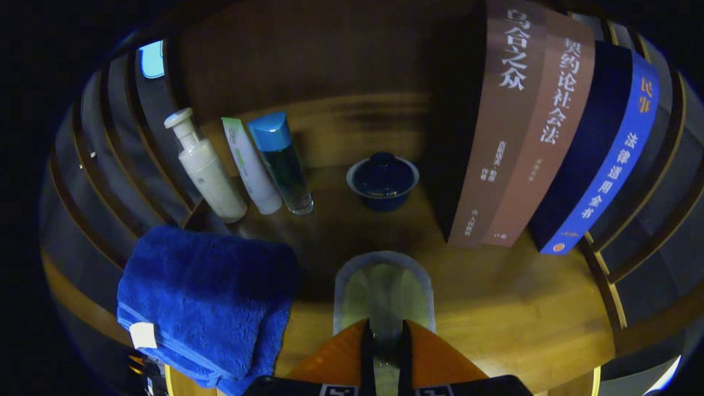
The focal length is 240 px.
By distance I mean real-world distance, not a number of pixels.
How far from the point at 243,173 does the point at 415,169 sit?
0.19 metres

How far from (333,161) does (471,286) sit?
0.26 m

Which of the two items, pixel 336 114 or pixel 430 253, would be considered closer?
pixel 430 253

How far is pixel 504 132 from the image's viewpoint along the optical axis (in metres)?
0.12

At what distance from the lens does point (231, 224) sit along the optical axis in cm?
29.4

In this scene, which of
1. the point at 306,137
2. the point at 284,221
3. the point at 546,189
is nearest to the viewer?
the point at 546,189

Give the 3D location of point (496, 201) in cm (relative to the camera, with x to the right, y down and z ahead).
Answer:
(11.4, 0.0, 16.7)

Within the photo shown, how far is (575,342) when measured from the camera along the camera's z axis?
102mm

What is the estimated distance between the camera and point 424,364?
0.230 feet

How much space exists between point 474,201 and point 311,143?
236 mm

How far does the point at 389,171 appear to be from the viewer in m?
0.24

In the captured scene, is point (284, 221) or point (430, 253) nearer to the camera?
point (430, 253)

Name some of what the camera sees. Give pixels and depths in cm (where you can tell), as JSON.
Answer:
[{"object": "wooden countertop", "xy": [502, 307], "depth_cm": 15.8}, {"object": "blue towel", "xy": [205, 300], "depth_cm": 14.7}, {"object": "pale flat packet", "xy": [383, 289]}]

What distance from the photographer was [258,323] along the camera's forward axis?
0.14 metres

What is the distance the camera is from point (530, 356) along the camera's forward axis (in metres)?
0.11

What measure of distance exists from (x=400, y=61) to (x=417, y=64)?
0.02m

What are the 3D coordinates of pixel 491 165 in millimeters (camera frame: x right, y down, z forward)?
(95, -29, 145)

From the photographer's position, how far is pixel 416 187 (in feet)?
0.97
